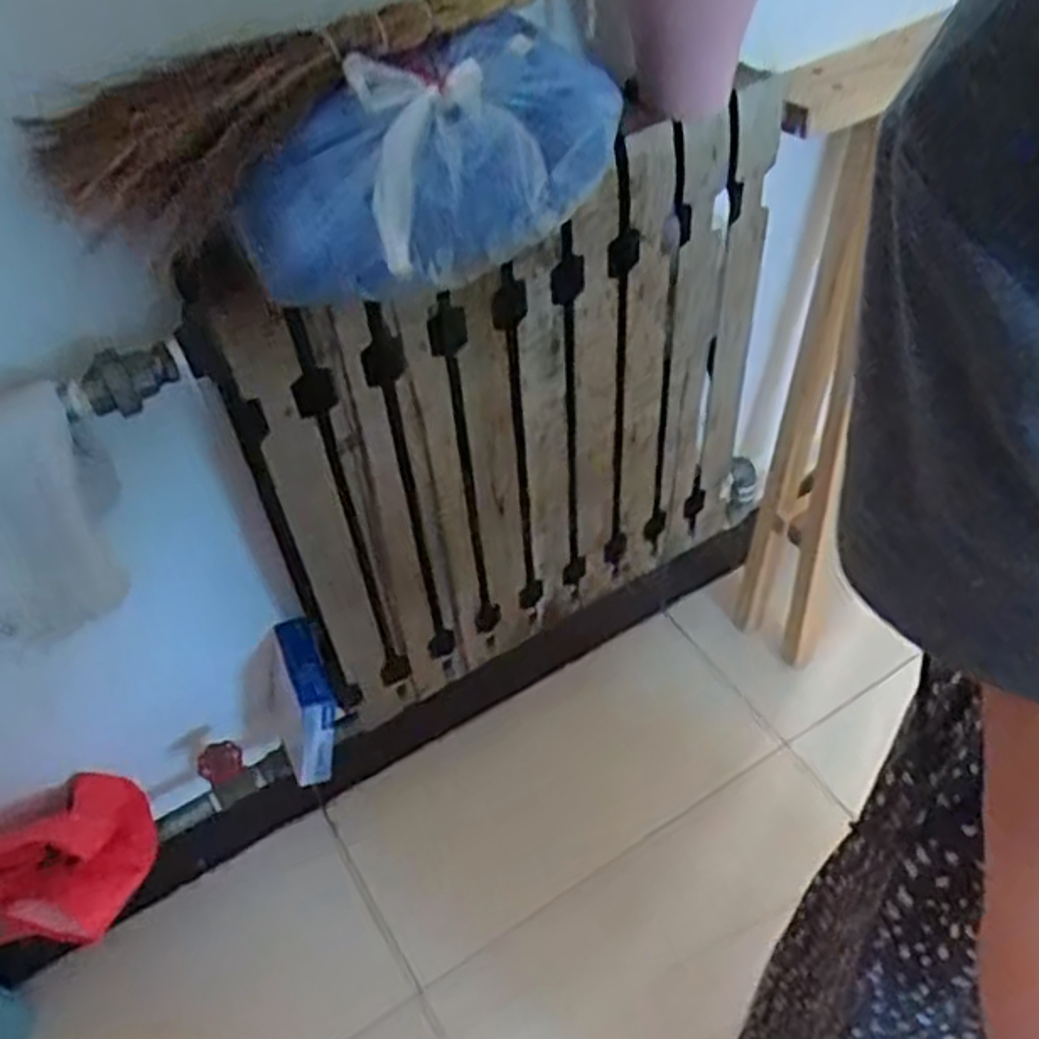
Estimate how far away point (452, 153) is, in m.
0.644
